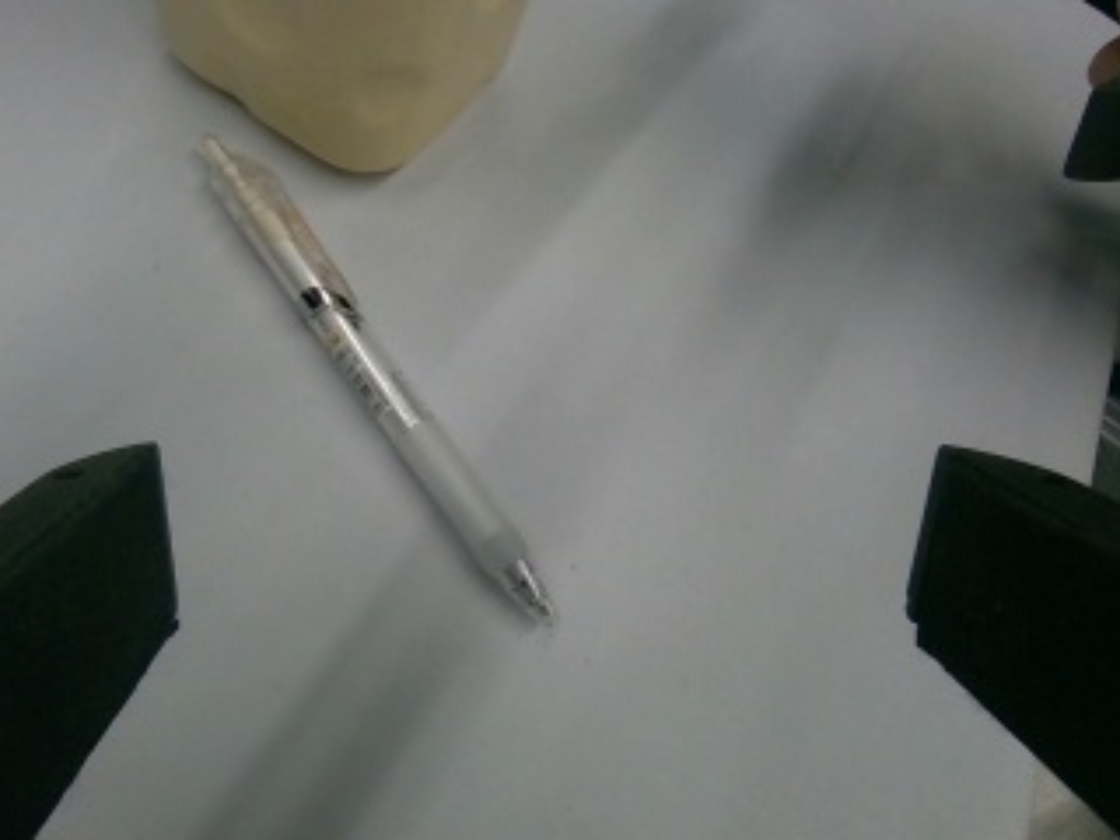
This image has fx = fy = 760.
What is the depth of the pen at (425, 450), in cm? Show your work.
True span ≈ 14.8 cm
Edge pixels: (213, 138), (542, 622)
Span in pixels = sqrt((542 - 213)^2 + (622 - 138)^2) = 585 px
Depth = focal length * true span / span in pixels = 760 * 14.8 / 585 = 19.2 cm
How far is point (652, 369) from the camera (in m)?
0.214
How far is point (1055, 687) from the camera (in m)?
0.071
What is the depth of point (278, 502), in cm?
17.3
